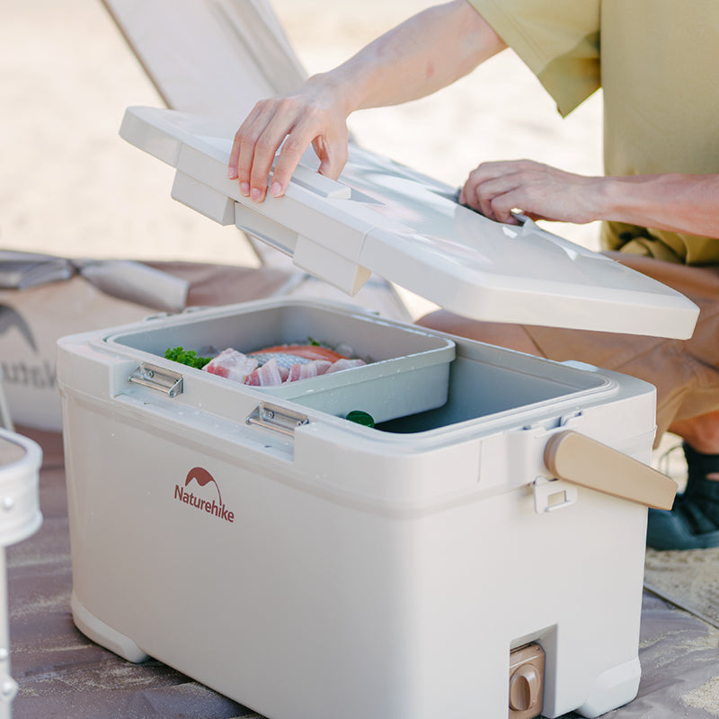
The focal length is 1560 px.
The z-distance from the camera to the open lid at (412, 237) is 1.28 m.
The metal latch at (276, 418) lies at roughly 1.31 m from the camera.
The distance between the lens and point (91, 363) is 1.43 m.
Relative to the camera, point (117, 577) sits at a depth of 1.47 m.
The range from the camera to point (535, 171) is 1.51 m.
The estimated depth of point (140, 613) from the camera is 1.46 m.
